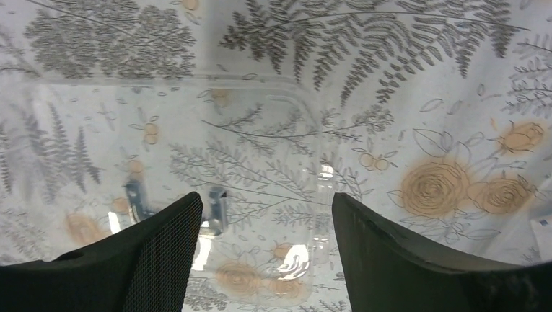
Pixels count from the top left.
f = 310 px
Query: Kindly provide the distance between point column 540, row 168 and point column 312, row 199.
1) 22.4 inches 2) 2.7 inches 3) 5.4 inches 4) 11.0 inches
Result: 3
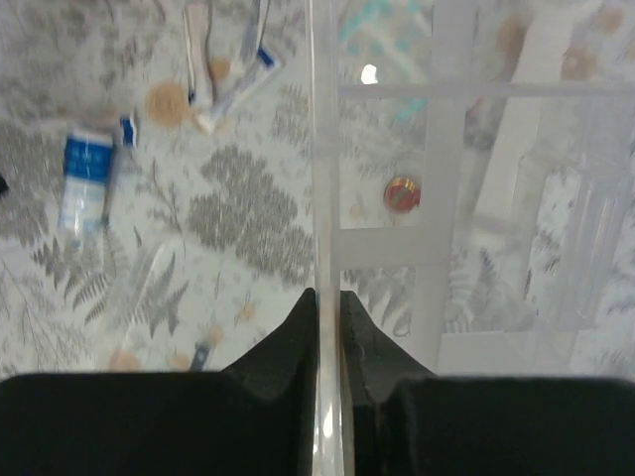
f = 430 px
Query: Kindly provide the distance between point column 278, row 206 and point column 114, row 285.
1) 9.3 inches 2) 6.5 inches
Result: 2
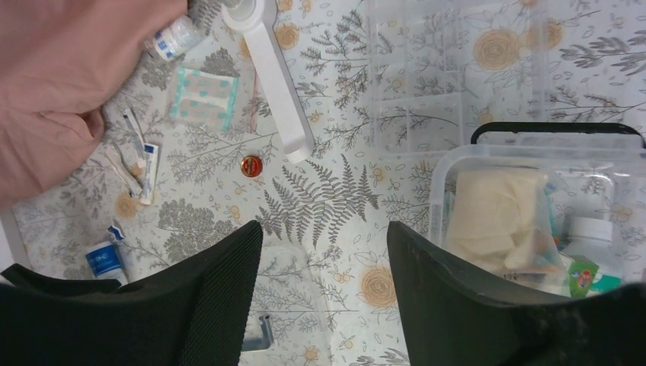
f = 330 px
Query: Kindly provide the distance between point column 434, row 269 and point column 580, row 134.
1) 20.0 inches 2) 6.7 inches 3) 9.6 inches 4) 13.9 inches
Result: 3
